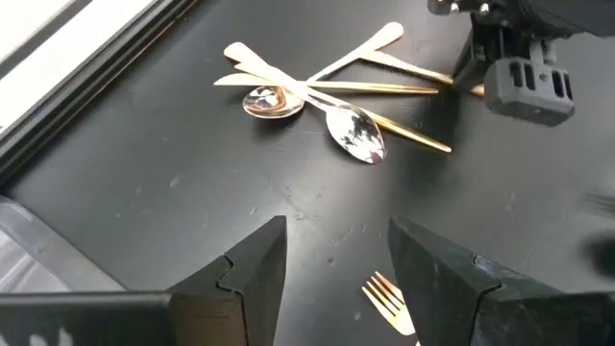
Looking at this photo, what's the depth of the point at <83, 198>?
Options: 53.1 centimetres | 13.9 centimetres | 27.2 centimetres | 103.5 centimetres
27.2 centimetres
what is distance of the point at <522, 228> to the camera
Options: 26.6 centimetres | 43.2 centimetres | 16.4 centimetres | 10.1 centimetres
26.6 centimetres
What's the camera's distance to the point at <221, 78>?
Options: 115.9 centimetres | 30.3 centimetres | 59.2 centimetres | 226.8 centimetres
30.3 centimetres
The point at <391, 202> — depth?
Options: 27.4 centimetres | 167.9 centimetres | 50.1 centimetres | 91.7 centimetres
27.4 centimetres
